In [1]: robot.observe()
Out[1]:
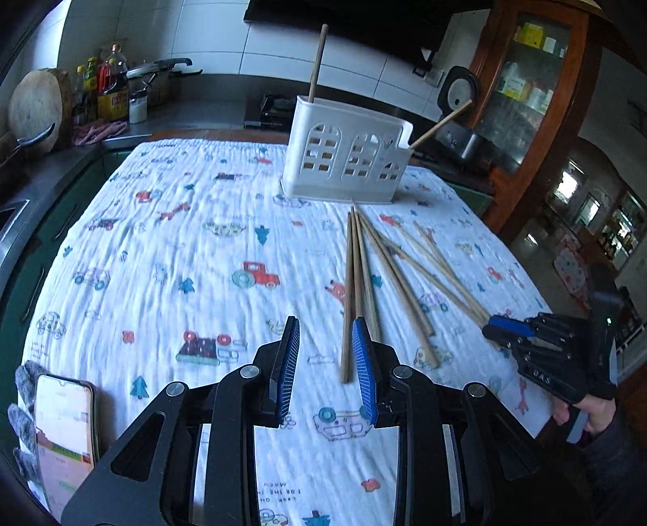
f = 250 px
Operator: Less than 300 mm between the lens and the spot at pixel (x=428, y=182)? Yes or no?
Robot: no
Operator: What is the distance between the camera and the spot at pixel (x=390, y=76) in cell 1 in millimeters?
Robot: 970
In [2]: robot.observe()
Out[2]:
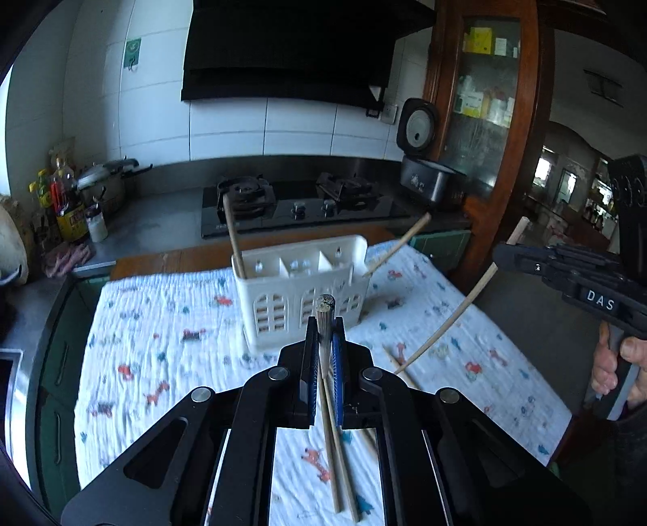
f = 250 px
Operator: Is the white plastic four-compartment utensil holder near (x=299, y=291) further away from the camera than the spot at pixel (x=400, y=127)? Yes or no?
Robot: no
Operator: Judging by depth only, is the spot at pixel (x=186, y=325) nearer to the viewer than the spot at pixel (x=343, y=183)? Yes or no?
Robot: yes
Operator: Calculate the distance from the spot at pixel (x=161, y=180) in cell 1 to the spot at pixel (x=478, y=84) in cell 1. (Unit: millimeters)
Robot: 1445
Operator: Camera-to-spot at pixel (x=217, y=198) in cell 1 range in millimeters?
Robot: 313
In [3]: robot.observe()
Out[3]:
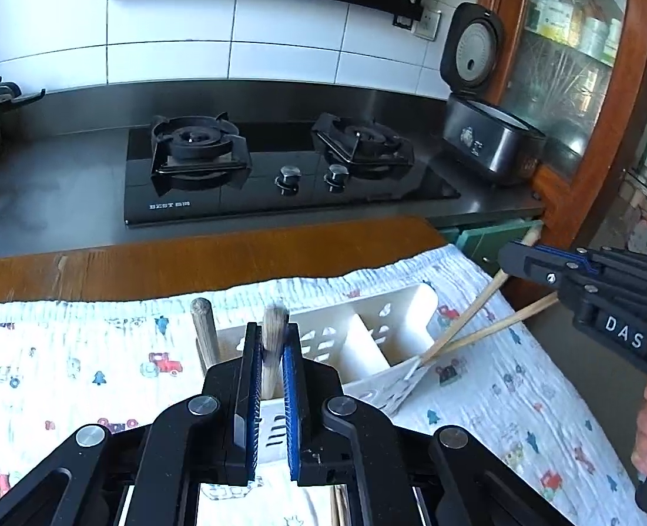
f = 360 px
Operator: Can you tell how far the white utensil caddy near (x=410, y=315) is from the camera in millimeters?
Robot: 319
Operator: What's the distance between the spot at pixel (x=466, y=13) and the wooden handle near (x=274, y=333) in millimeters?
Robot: 1111
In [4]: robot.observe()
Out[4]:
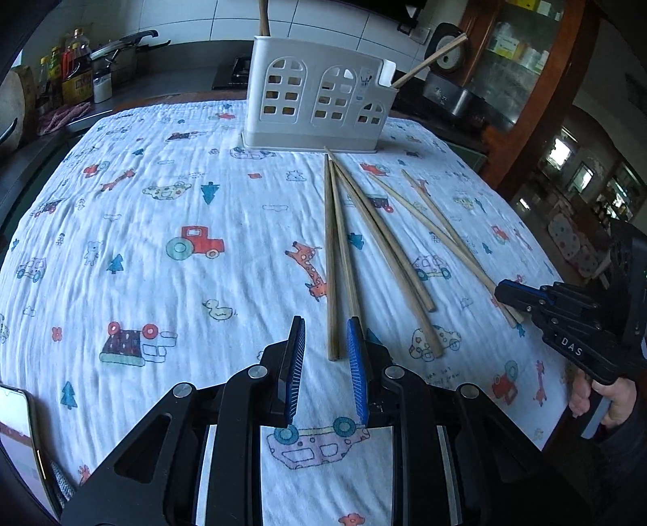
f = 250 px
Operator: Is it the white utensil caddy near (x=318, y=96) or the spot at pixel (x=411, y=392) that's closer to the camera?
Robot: spot at pixel (x=411, y=392)
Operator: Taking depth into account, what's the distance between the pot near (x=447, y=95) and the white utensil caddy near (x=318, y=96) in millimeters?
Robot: 909
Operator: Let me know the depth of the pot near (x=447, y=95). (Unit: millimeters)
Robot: 787
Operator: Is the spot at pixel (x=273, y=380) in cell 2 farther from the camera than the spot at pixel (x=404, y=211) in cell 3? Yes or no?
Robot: no
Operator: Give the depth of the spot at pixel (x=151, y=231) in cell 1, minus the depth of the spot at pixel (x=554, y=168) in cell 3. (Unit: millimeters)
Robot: -719
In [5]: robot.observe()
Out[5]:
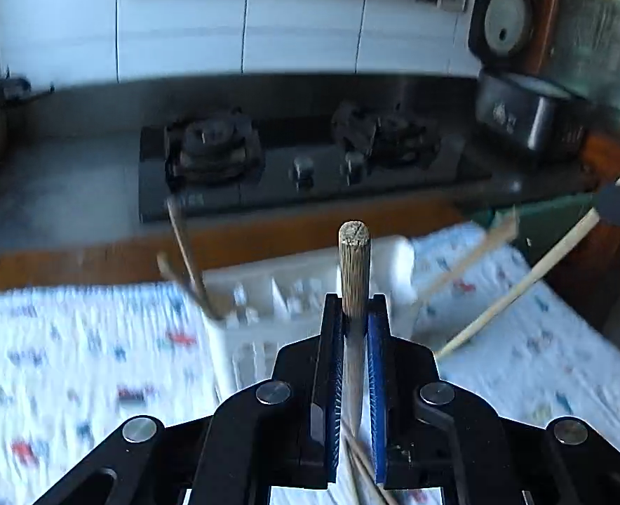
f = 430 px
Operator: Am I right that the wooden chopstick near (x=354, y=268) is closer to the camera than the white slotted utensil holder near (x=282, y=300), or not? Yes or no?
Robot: yes
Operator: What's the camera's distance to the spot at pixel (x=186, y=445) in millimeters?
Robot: 78
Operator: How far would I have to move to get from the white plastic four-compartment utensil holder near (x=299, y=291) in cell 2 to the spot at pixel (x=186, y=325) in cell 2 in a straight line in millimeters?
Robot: 224
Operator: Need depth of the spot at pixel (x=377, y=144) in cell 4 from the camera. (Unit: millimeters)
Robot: 371
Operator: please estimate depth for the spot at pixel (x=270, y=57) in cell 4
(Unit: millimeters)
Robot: 190
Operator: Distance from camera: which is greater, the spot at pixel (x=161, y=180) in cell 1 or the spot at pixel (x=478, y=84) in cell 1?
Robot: spot at pixel (x=478, y=84) in cell 1
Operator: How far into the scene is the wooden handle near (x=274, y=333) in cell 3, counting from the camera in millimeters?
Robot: 112
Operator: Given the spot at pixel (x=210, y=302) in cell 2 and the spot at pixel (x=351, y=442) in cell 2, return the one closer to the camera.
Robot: spot at pixel (x=351, y=442) in cell 2
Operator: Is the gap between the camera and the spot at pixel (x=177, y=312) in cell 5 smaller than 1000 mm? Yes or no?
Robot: yes
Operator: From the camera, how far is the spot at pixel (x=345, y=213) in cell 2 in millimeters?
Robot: 859
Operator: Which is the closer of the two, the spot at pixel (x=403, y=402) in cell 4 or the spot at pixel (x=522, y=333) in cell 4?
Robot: spot at pixel (x=403, y=402) in cell 4
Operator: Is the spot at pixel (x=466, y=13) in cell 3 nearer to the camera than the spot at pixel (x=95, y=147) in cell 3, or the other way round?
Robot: spot at pixel (x=95, y=147) in cell 3
